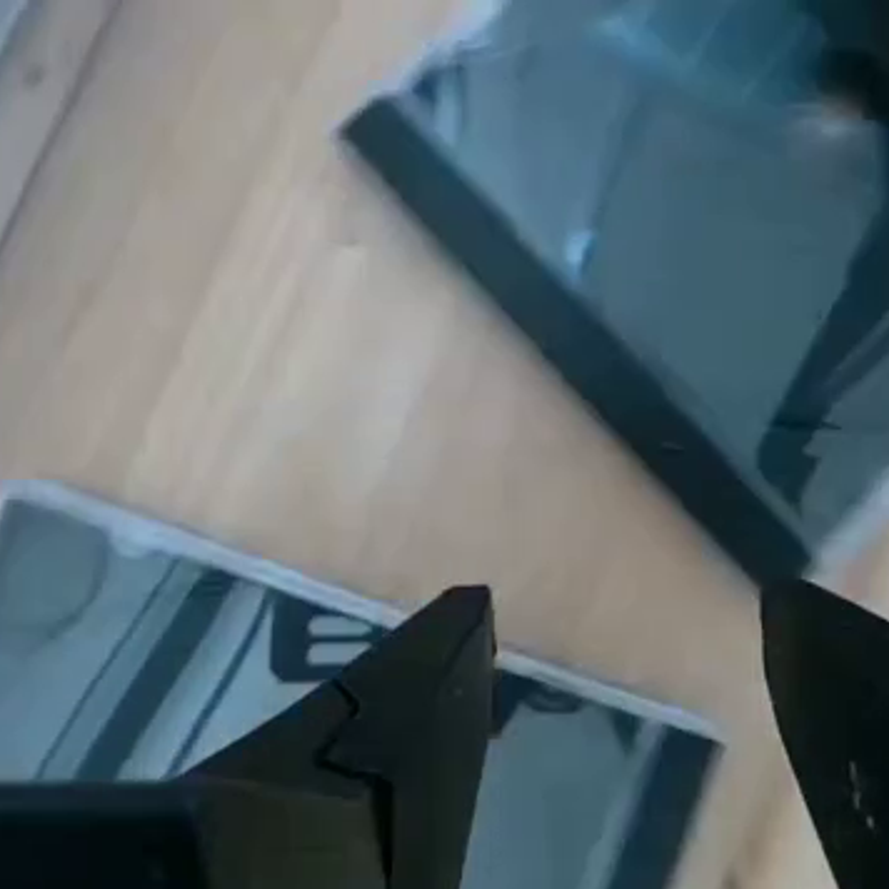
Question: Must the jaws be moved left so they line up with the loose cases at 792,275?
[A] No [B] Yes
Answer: A

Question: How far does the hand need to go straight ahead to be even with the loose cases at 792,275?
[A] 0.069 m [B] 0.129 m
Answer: A

